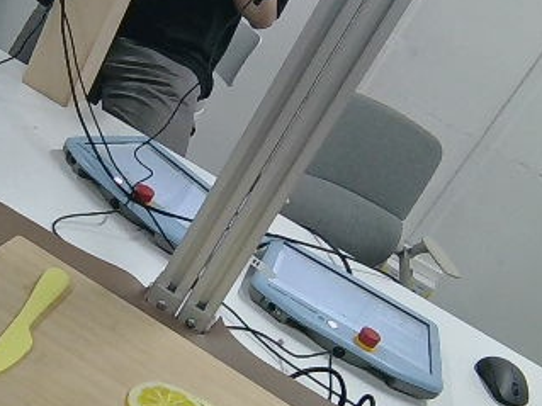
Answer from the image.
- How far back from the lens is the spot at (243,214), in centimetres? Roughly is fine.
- ~69 centimetres
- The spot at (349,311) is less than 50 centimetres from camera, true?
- No
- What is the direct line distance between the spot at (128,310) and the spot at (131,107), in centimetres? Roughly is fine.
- ~92 centimetres
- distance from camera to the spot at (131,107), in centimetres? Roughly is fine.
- ~154 centimetres
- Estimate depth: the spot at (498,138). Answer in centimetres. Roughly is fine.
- ~257 centimetres
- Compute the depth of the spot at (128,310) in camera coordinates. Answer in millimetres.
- ~676 millimetres
